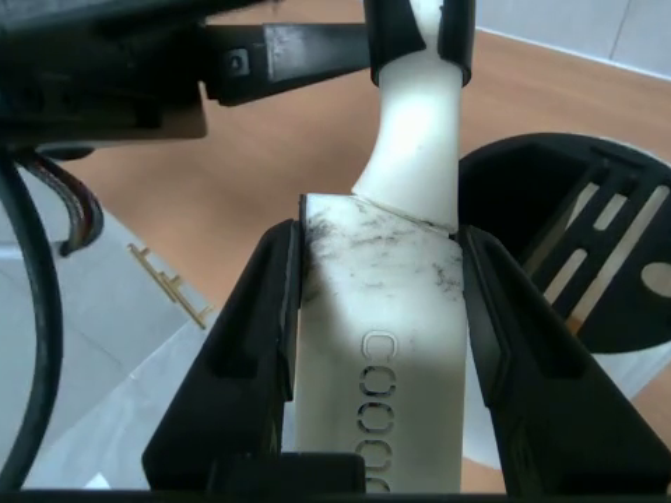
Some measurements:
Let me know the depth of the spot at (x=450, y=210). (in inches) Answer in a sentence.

In camera coordinates, the spot at (x=450, y=210) has a depth of 4.9 inches.

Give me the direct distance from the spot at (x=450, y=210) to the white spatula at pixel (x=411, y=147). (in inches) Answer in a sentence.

distance from the spot at (x=450, y=210) to the white spatula at pixel (x=411, y=147) is roughly 0.8 inches

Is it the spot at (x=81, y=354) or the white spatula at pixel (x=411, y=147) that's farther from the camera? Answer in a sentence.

Between the white spatula at pixel (x=411, y=147) and the spot at (x=81, y=354), the one that lies farther from the camera is the spot at (x=81, y=354).

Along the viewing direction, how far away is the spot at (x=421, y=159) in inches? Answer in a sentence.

Seen from the camera, the spot at (x=421, y=159) lies at a depth of 4.9 inches.

